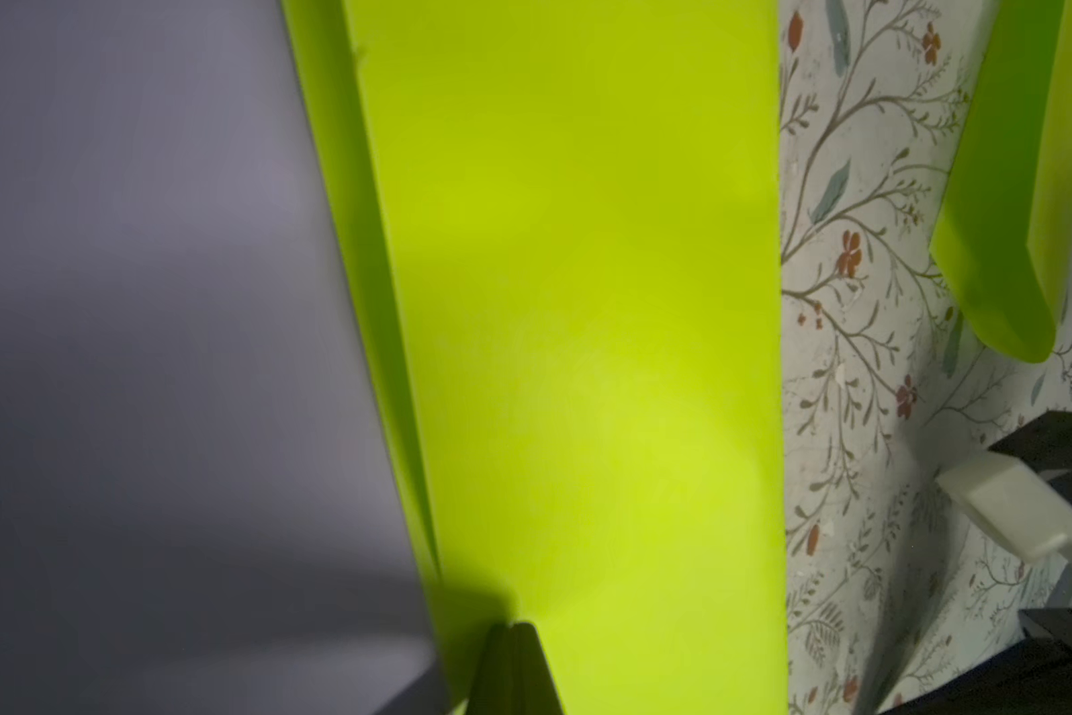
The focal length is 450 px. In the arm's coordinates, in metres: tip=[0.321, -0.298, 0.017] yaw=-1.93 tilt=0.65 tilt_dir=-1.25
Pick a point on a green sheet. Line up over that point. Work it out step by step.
Green sheet: at (546, 134)
Where the gripper would land: (503, 639)
Error right in the image ≈ 0.004 m
Error up in the image ≈ 0.095 m
Image right, in the arm's axes = (cos(yaw), sin(yaw)) = (cos(-1.93), sin(-1.93)) = (-0.352, -0.936)
Image up, in the arm's axes = (-sin(yaw), cos(yaw)) = (0.936, -0.352)
Move = error right × image right + error up × image up = 0.004 × (-0.352, -0.936) + 0.095 × (0.936, -0.352) = (0.088, -0.037) m
Goal = tip + move = (0.321, -0.298) + (0.088, -0.037) = (0.409, -0.335) m
Distance to move = √(0.088² + (-0.037)²) = 0.095 m
Lined up already (within 0.02 m)? 0.095 ≥ 0.02, so no
